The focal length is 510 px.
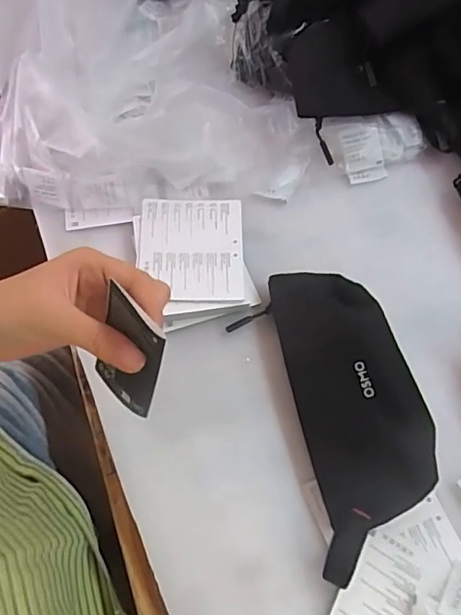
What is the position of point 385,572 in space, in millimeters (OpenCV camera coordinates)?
(106, 182, 380)

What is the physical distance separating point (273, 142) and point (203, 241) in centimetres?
11.3

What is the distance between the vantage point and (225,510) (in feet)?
1.29

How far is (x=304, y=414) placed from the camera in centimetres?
40.2

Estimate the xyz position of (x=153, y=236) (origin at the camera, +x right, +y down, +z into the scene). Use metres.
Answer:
(-0.068, -0.064, 0.446)

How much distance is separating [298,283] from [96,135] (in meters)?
0.22

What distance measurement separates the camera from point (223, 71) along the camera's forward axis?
1.617 feet

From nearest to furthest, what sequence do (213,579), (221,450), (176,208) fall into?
(213,579) → (221,450) → (176,208)

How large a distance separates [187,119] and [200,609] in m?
0.38

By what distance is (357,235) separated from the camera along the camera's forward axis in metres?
0.48

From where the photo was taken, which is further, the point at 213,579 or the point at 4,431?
the point at 4,431

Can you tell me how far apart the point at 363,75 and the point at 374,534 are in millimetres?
402

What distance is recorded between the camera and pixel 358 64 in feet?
1.60

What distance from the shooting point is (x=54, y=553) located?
0.35 meters

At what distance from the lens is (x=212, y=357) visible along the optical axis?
1.413 feet

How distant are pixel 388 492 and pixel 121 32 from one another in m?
0.50

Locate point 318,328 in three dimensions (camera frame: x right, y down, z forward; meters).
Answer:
(0.068, 0.016, 0.411)

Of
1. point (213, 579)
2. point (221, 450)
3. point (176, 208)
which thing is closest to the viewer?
point (213, 579)

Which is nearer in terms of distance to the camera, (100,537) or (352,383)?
(352,383)

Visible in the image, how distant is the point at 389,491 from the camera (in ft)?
1.23

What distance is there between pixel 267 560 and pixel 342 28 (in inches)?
18.52

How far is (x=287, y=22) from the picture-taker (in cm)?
47.6

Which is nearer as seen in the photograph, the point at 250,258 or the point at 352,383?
the point at 352,383
